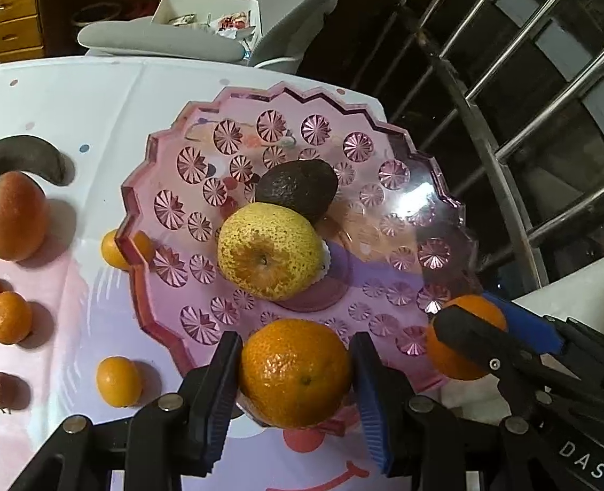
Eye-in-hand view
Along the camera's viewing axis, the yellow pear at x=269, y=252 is 202 mm out.
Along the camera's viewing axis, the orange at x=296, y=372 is 92 mm out.
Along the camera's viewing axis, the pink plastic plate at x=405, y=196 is 297 mm out.
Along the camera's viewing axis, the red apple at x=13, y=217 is 167 mm out.
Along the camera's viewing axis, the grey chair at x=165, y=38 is 333 mm out.
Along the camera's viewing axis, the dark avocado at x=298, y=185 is 243 mm out.
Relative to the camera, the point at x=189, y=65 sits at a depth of 344 mm.
